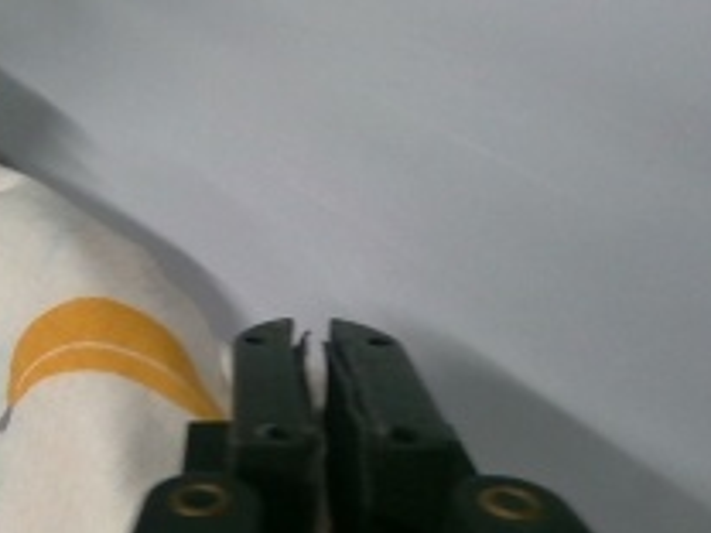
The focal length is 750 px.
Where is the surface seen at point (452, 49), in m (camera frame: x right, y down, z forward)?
(0.018, -0.041, 0.149)

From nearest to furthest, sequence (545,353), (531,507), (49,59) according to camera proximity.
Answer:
(531,507) → (545,353) → (49,59)

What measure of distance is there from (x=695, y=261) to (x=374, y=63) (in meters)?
0.072

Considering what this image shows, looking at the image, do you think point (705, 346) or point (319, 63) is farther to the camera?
point (319, 63)

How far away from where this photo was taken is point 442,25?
0.153 meters

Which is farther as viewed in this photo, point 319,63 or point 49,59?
point 49,59

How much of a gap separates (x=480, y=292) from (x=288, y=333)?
3.8 cm

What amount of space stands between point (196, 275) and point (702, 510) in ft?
0.296

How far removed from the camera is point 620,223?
0.121 metres

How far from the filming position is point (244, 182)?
0.490 ft

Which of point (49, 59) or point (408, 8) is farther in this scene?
point (49, 59)

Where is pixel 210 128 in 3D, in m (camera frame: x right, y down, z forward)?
(-0.032, -0.030, 0.160)

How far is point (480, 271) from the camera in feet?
0.404

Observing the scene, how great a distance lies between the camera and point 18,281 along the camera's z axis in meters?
0.119

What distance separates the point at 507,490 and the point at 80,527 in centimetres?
5.1

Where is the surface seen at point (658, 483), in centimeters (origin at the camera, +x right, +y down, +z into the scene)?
(3.8, 2.8, 10.0)

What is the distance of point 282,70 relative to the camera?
162 mm

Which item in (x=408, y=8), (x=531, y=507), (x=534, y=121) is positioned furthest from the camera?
(x=408, y=8)

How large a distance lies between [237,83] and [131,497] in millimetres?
104

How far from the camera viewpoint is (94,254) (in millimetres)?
120

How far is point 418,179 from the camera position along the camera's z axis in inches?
5.36

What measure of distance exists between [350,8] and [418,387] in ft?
0.350

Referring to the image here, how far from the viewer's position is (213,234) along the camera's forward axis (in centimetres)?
14.5
